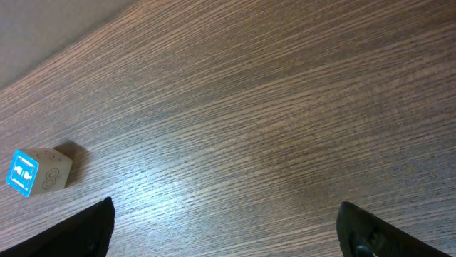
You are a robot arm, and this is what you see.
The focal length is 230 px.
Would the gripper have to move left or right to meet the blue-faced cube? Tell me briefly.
Hmm, left.

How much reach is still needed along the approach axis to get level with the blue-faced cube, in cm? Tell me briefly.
About 7.4 cm along the axis.

